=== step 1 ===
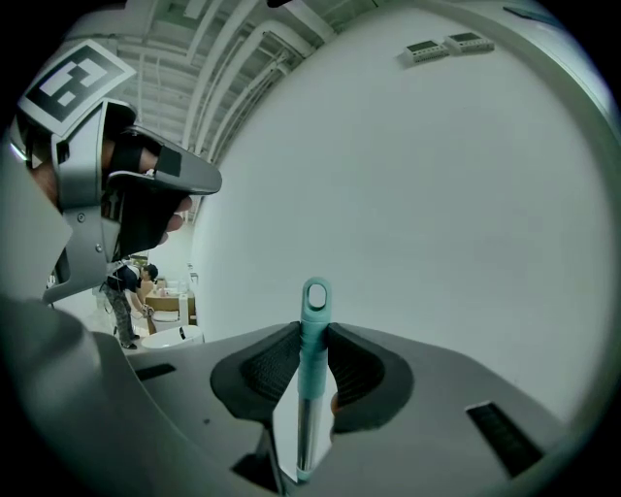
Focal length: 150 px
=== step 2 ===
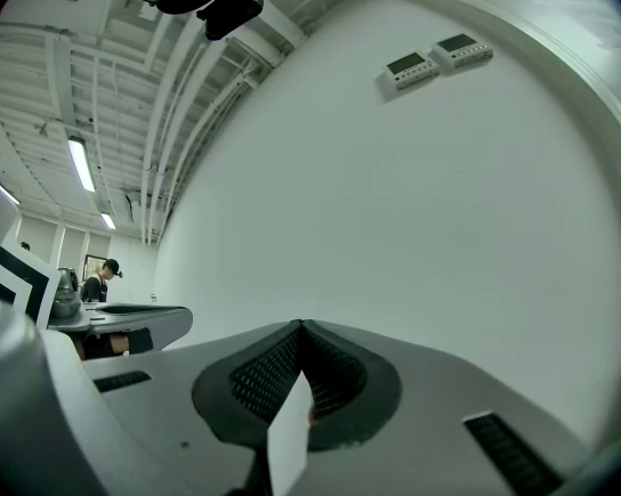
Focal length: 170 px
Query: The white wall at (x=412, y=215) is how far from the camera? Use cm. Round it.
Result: 20cm
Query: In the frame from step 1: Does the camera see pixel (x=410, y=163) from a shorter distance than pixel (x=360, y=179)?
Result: yes
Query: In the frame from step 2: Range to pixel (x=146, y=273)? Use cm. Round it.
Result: 355cm
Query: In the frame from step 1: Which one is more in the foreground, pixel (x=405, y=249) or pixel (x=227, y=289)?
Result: pixel (x=405, y=249)
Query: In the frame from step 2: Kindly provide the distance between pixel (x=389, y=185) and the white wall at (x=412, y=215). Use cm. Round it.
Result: 6cm
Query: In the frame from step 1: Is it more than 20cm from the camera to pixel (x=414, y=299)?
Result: no
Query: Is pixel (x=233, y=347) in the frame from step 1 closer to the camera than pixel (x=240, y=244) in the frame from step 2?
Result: yes
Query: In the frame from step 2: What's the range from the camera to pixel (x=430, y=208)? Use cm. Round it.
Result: 18cm
